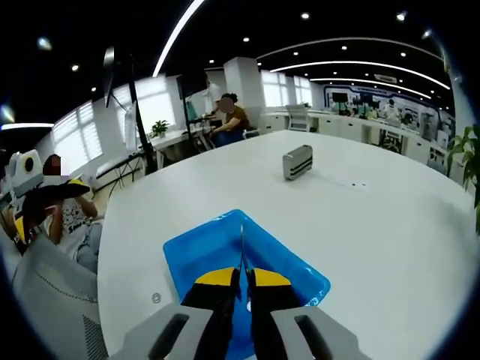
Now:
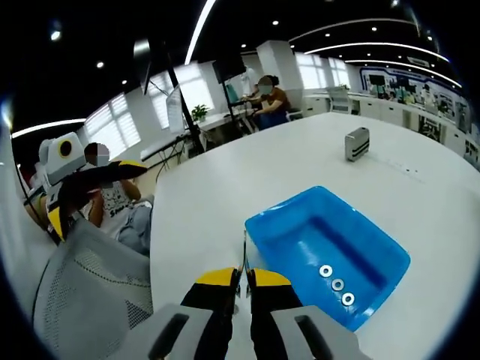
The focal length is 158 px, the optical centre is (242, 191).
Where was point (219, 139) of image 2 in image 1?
[177, 156]
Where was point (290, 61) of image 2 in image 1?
[255, 79]
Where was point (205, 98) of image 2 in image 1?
[167, 113]
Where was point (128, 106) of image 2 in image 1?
[94, 115]
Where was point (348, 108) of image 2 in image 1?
[306, 125]
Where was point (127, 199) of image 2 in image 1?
[85, 215]
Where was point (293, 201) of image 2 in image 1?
[210, 224]
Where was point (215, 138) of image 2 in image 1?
[173, 155]
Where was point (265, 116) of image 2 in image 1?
[222, 134]
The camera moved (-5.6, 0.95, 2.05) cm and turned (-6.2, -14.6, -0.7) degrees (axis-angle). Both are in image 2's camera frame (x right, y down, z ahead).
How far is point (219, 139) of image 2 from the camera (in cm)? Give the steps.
In image 1: (177, 156)
Lens distortion: too large to triangulate
Depth by eye ≈ 267.1 cm
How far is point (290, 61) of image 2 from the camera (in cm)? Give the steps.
In image 1: (255, 79)
Lens distortion: too large to triangulate
Depth by eye ≈ 275.3 cm
